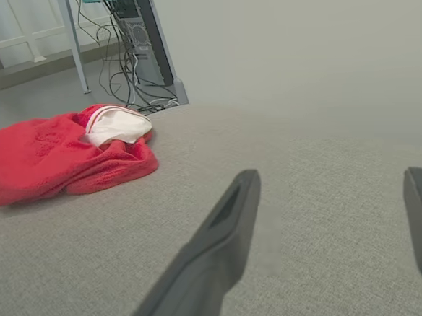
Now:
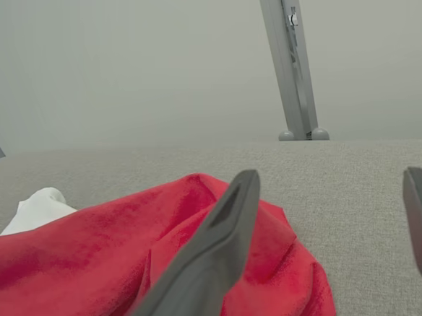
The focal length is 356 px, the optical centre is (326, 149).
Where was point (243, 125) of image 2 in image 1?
[416, 119]
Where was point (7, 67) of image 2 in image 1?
[205, 16]
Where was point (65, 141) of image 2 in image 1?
[237, 94]
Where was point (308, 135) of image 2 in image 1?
out of view
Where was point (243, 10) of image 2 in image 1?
out of view
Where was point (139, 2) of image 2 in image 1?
out of view
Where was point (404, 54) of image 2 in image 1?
out of view
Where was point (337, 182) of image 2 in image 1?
out of view
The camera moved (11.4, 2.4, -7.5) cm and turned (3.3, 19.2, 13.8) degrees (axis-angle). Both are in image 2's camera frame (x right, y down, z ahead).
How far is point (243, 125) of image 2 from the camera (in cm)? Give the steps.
In image 1: (416, 119)
Lens distortion: small
Without the rotation = (416, 119) rotated by (-3.3, -19.2, -13.8) degrees = (289, 134)
Shift in x = 289 - 243 = 46 px
Pixels from centre = 289 - 326 = -37 px
Depth = (focal length × move right - pixels from centre × move ahead) / shift = (356 × 11.4 - (-37) × (-7.5)) / 46 = (4058.4 - 277.5) / 46 = 3780.9 / 46 = 82.2 cm
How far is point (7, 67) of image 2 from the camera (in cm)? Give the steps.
In image 1: (205, 16)
Lens distortion: too large to triangulate
Depth by eye ≈ 89.7 cm
